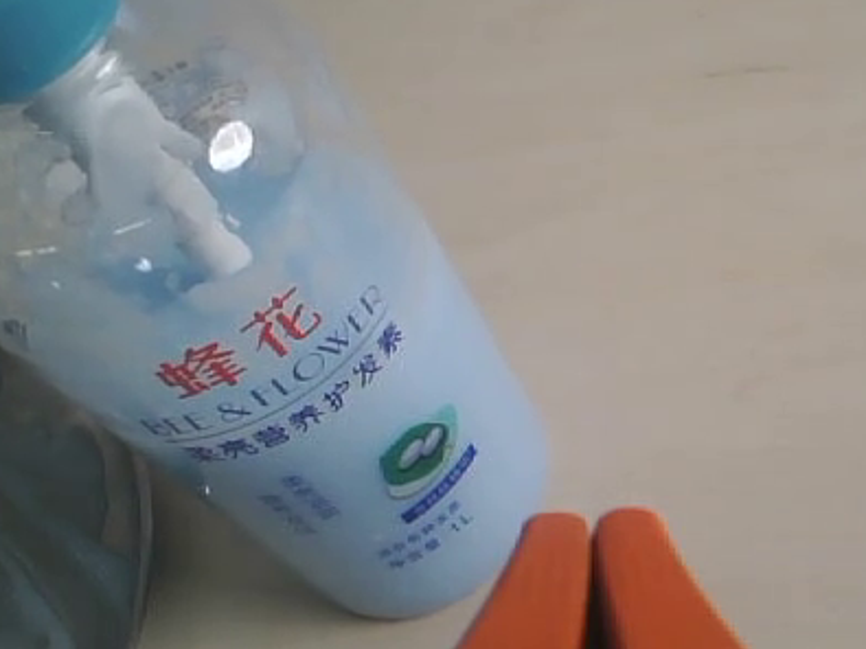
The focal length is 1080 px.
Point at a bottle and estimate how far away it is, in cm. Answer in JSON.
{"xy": [233, 406], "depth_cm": 21.8}
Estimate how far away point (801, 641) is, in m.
0.292
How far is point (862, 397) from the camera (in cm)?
32.6
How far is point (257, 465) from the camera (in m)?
0.236
